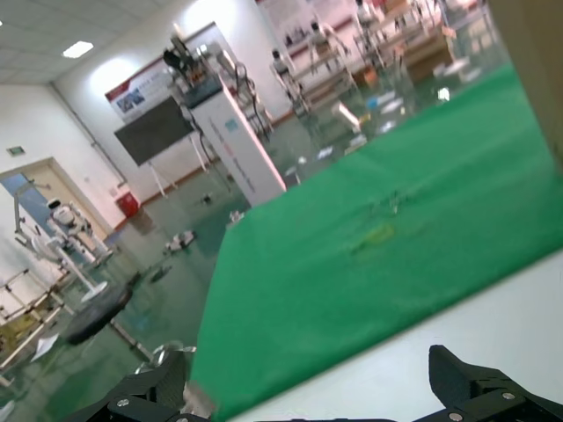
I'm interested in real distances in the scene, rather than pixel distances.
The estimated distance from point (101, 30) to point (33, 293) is 14 ft.
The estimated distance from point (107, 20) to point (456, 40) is 18 ft.
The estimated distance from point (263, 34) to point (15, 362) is 19 ft.
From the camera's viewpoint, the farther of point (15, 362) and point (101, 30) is point (101, 30).
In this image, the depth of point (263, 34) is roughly 20 ft.
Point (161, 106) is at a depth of 20 ft.
